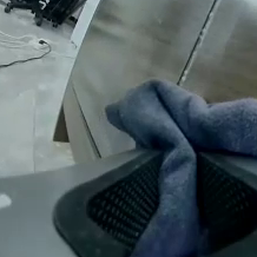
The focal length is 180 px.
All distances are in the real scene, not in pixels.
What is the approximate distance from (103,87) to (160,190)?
0.200 meters

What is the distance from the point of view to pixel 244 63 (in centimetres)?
8.6

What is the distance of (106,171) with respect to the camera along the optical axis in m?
0.087

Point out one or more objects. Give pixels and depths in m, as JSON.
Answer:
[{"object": "cloth", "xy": [212, 119], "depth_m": 0.091}]

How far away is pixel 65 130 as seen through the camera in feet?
1.757

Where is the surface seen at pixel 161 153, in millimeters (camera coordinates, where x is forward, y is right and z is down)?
(106, 19, 15)

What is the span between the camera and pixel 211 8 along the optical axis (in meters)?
0.106

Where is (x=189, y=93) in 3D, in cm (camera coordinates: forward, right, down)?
(10.3, 3.7, -2.0)

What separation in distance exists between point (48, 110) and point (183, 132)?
2.180 feet

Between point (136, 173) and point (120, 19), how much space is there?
252 mm

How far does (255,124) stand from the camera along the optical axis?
0.253 feet

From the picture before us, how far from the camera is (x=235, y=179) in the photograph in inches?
2.84

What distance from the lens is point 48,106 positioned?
0.691 m

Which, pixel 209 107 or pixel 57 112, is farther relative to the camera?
pixel 57 112

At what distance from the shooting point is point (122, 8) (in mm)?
256

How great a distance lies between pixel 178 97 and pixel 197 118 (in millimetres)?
18

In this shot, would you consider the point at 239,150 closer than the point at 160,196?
Yes

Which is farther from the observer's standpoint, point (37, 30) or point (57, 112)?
point (37, 30)
